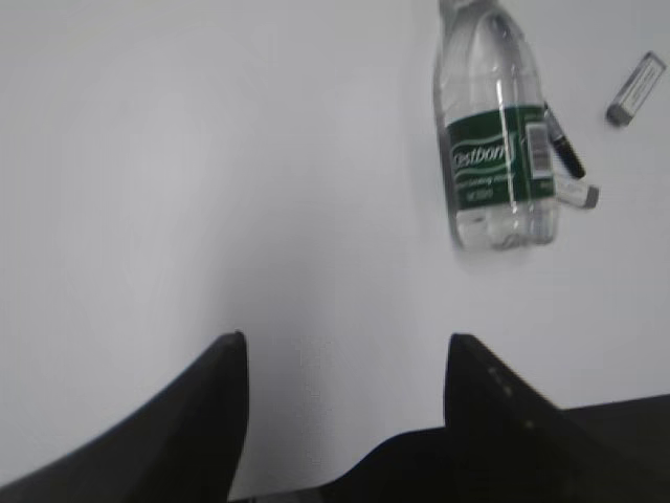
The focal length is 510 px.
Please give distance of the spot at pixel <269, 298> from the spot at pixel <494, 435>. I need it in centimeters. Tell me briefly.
Close to 24.0 cm.
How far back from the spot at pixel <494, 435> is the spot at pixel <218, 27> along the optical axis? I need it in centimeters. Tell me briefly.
Looks like 23.0 cm.
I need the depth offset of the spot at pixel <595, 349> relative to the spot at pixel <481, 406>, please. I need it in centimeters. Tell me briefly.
The spot at pixel <595, 349> is 27.1 cm farther back.
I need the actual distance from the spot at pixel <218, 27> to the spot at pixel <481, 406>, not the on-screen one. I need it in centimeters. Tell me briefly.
~29.0 cm
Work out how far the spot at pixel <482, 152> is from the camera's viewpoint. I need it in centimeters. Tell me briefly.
I'd estimate 29.9 cm.
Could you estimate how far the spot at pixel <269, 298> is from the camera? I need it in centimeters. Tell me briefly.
31.8 cm, roughly.
